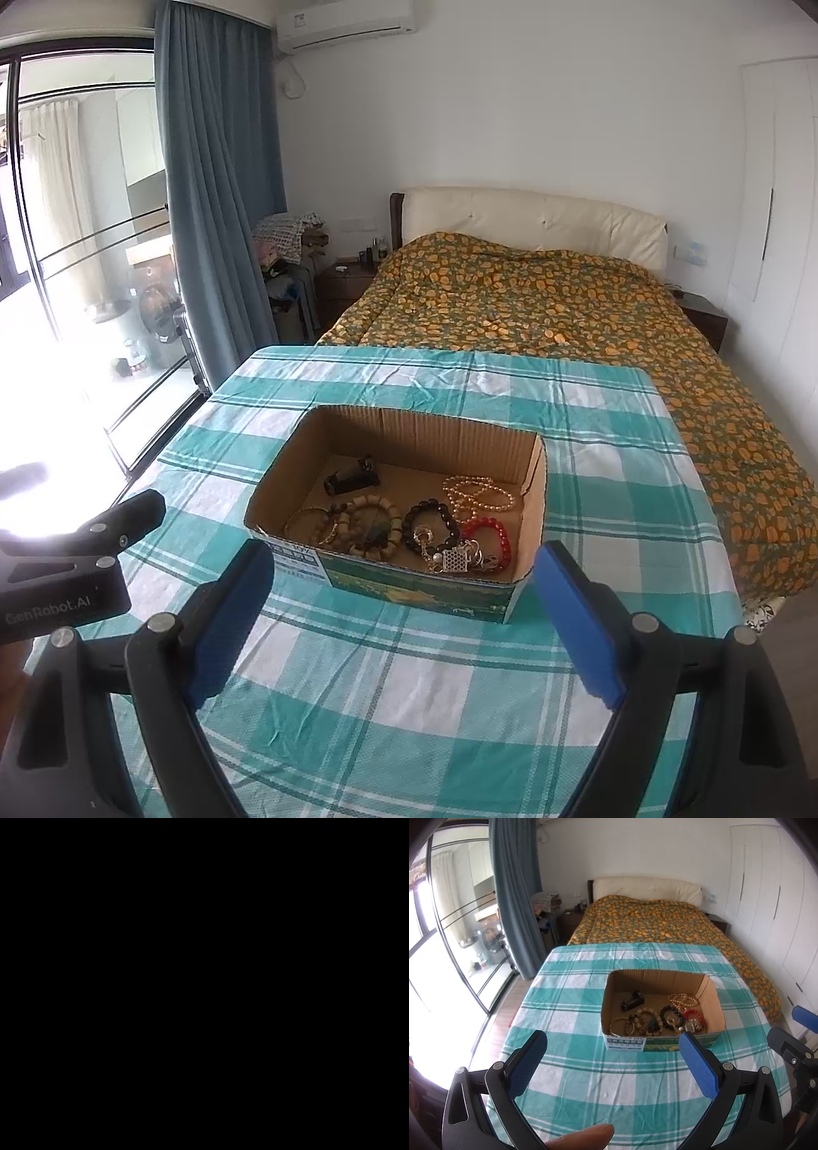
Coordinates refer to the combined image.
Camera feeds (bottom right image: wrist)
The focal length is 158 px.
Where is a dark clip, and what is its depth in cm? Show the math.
Pixel: (632, 1000)
Edge pixels: (620, 1006), (642, 995)
Apparent size = √((642 - 620)² + (1006 - 995)²) = 25 px
Real size ≈ 7.0 cm
Distance from the camera = focal length × real size / apparent size = 158 × 7.0 / 25 = 44.2 cm
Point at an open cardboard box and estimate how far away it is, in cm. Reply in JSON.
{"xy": [710, 997], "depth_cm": 38.5}
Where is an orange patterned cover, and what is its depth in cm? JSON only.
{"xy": [652, 920], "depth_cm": 176.0}
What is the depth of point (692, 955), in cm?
66.2
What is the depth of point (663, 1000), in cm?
46.9
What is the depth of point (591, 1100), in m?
0.276
